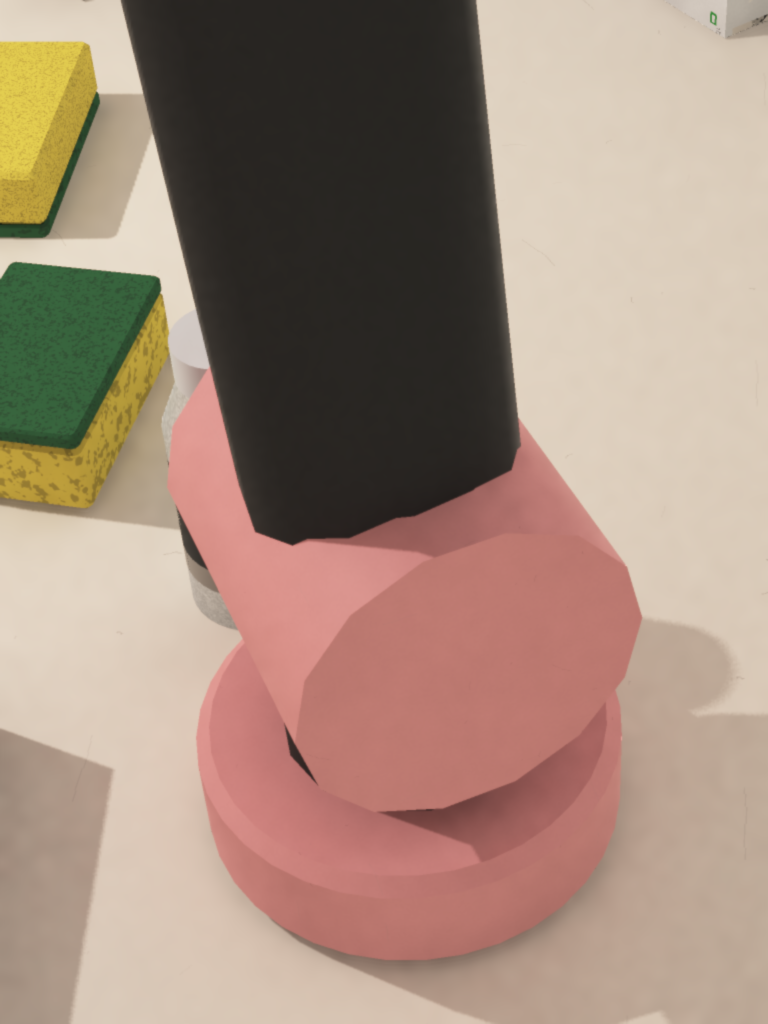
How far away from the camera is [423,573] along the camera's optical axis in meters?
0.42

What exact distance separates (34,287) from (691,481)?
0.770ft

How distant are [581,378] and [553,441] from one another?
34mm

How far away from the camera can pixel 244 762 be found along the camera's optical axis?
20.34 inches

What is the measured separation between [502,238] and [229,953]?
32.4cm

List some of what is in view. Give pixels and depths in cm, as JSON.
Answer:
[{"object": "sponge", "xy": [73, 375], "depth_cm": 64.2}]

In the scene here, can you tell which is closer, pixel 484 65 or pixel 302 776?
pixel 302 776

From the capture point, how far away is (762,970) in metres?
0.50

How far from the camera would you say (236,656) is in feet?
1.79

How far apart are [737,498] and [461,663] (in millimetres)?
209

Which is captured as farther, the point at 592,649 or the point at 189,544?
the point at 189,544

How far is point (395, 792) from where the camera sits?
1.532ft

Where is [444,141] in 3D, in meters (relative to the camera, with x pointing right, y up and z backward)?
(0.012, 0.071, -0.374)

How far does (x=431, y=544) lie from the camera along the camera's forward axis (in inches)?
16.66

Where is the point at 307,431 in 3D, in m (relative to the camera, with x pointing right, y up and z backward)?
(-0.016, 0.017, -0.413)

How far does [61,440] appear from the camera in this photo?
2.039 ft

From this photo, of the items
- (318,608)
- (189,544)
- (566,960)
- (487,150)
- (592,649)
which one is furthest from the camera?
(189,544)

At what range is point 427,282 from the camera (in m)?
0.39
